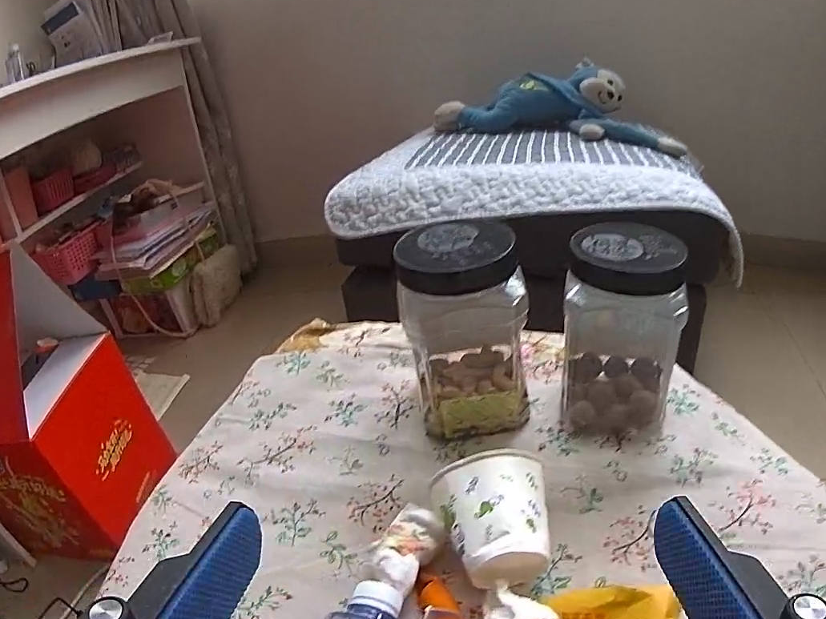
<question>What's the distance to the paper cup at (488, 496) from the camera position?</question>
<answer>31.2 cm</answer>
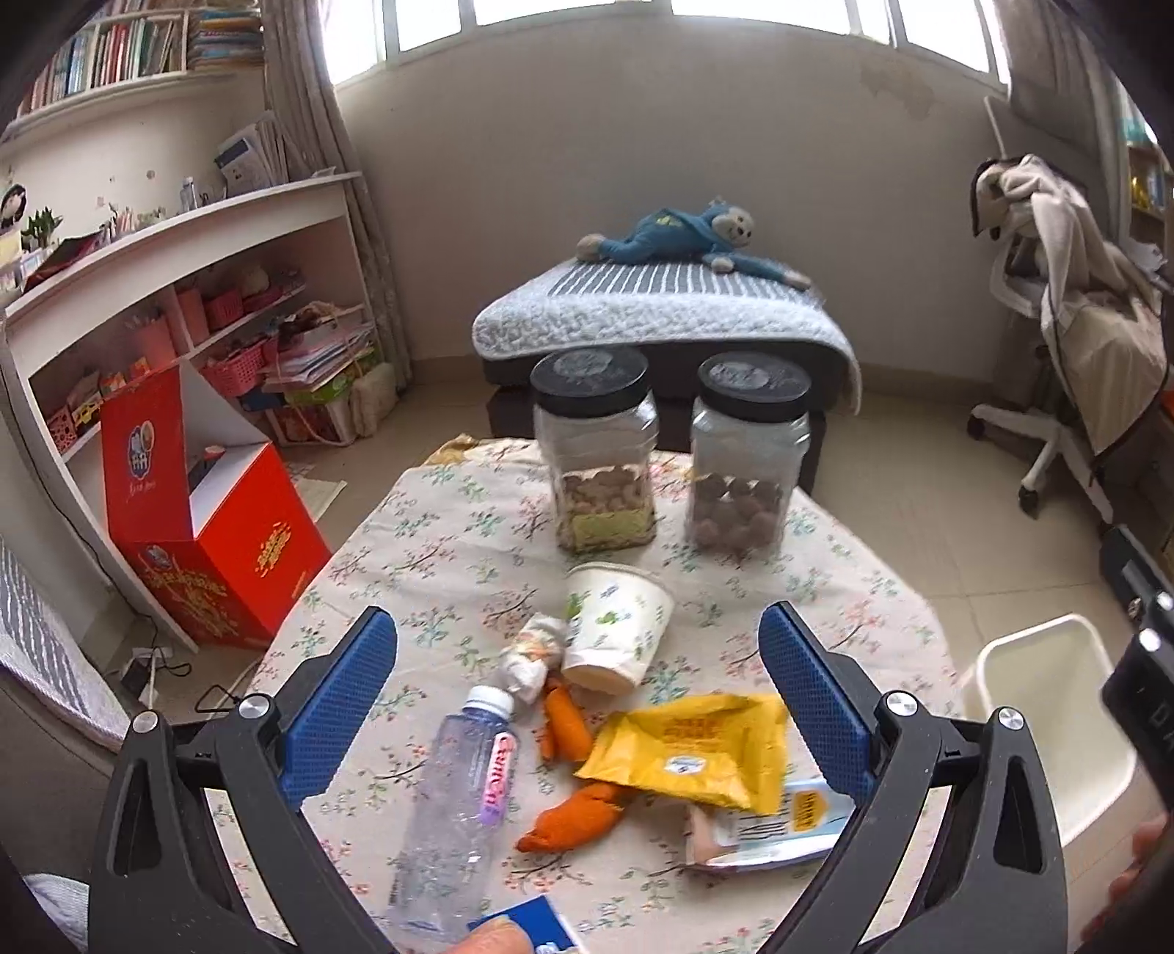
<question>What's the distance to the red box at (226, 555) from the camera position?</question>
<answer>52.1 cm</answer>
